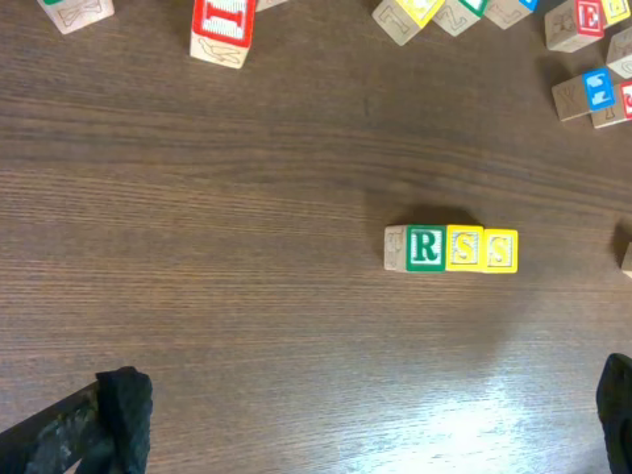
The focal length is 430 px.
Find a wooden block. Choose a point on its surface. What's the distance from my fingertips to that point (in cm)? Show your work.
Where the fingertips would meet: pixel (357, 389), depth: about 9.5 cm
Wooden block: pixel (210, 28), depth: about 22.5 cm
Forward = object depth - fingertip depth = 22.5 - 9.5 = 13.0 cm
Right of the fingertips: about -7.9 cm
Down from the fingertips: about -14.5 cm
Straight-line distance = sqrt(forward^2 + right^2 + down^2) = sqrt(13.0^2 + (-7.9)^2 + (-14.5)^2) = 21.0 cm
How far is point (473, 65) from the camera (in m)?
0.329
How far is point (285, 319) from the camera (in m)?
0.271
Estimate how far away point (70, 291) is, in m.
0.226
